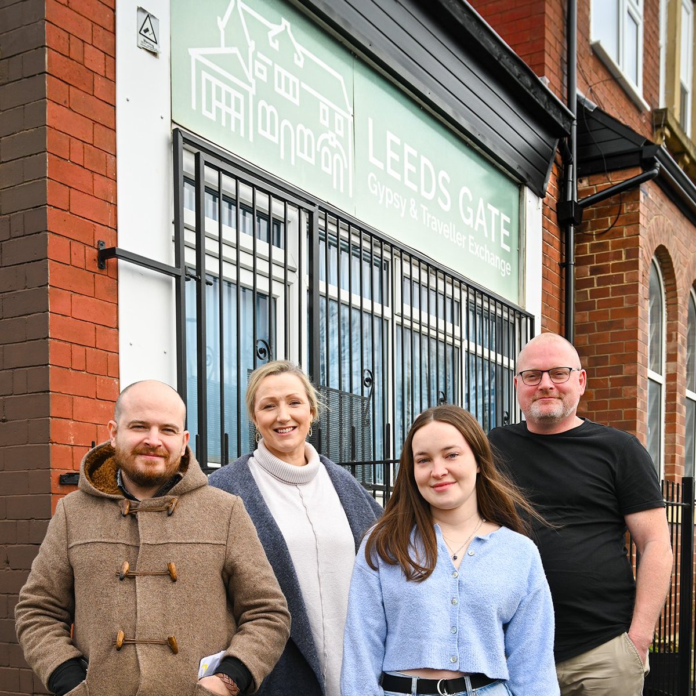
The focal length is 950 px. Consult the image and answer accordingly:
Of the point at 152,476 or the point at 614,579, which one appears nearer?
the point at 152,476

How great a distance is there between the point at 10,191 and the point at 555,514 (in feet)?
7.94

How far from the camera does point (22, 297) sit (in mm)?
3648

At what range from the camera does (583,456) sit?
11.1 ft

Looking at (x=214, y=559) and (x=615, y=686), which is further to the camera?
(x=615, y=686)

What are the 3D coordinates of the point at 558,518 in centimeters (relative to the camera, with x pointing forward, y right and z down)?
(335, 74, 60)

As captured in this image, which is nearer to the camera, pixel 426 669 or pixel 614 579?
pixel 426 669

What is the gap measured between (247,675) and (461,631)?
576mm

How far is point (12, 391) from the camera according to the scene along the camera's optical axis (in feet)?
11.9

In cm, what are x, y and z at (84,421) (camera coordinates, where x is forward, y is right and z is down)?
(368, -102, 29)

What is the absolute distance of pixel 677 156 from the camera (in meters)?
11.9

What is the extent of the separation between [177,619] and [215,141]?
281 centimetres

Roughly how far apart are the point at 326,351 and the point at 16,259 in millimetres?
2080

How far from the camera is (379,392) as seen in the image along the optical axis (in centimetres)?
623

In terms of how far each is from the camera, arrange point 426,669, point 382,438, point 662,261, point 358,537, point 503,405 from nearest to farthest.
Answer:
1. point 426,669
2. point 358,537
3. point 382,438
4. point 503,405
5. point 662,261

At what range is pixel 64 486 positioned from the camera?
11.6ft

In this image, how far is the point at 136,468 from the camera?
257 cm

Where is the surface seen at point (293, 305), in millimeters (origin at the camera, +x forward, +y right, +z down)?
(5398, -308, -242)

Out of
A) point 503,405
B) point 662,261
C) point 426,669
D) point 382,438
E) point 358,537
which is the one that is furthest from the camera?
point 662,261

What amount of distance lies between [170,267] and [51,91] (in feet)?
2.88

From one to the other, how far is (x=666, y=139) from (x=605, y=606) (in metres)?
9.43

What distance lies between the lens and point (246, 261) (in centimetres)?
518

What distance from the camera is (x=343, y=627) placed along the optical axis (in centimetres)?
307
